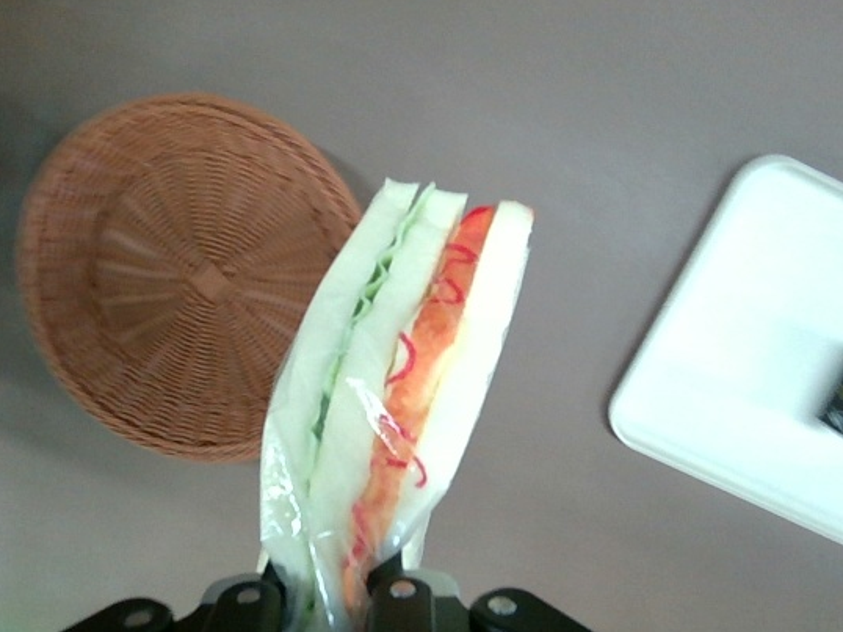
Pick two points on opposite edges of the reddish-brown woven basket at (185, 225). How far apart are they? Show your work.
Real size: about 28.6 cm
Edges: (102, 421), (237, 103)
Apparent size = sqrt((237 - 102)^2 + (421 - 103)^2) = 345 px
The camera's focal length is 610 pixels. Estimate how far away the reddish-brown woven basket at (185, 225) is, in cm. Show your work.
Depth = focal length * real size / apparent size = 610 * 28.6 / 345 = 50.6 cm
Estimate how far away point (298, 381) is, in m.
0.14
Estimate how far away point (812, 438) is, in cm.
53.0
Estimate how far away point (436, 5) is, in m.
0.47
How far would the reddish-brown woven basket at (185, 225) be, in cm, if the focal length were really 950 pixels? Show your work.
Depth = focal length * real size / apparent size = 950 * 28.6 / 345 = 78.8 cm
